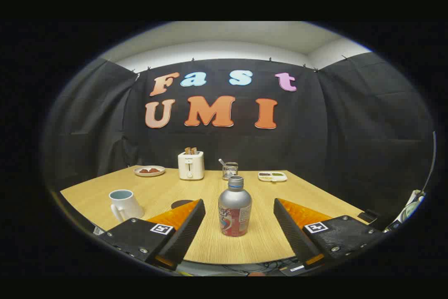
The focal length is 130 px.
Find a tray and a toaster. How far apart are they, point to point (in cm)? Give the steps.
Tray: at (272, 177), depth ~ 68.6 cm
Toaster: at (190, 164), depth ~ 63.8 cm
Difference in the image plane ~ 42.6 cm
Depth difference = 68.6 - 63.8 = 4.8 cm
Total distance = sqrt(difference in the image plane**2 + depth difference**2) = sqrt(42.6**2 + 4.8**2) = 42.9 cm
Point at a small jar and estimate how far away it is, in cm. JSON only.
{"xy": [230, 169], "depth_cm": 72.0}
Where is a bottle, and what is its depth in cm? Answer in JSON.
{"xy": [235, 212], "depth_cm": 22.5}
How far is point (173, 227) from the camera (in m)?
0.073
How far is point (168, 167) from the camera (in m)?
0.947
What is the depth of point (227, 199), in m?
0.229
